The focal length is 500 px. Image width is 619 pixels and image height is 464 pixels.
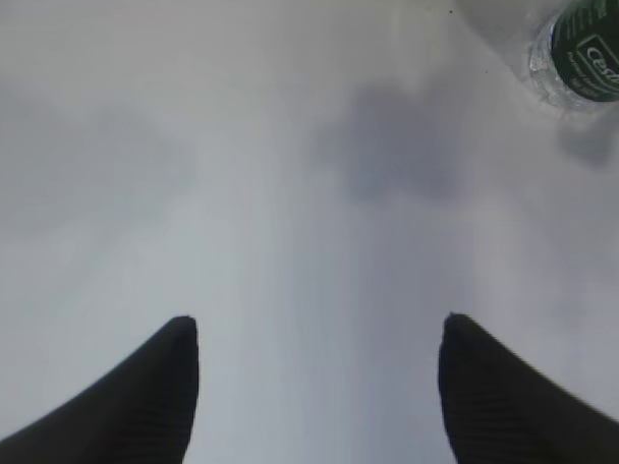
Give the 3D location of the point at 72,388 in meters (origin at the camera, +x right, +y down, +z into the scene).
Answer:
(-0.127, 0.084, 0.274)

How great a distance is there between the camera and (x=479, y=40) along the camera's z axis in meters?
0.29

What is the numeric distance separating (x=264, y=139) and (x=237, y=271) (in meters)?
0.08

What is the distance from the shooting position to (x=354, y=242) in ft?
0.94

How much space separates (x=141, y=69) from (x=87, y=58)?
2.9 cm

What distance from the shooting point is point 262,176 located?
28.3cm

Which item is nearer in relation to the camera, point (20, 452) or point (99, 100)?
point (20, 452)

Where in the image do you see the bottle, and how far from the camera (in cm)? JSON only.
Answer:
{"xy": [593, 44], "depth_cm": 23.8}

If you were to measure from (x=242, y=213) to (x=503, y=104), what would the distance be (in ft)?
0.54

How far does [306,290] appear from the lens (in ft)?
0.93

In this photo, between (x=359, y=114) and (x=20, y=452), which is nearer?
(x=20, y=452)

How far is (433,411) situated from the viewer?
11.39 inches

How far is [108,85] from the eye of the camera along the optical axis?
276 millimetres

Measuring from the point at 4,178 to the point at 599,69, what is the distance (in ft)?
1.02

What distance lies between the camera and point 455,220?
11.47 inches

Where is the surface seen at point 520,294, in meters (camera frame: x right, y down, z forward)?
(0.123, 0.036, 0.294)

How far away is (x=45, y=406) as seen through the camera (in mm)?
272

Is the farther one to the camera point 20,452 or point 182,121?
point 182,121
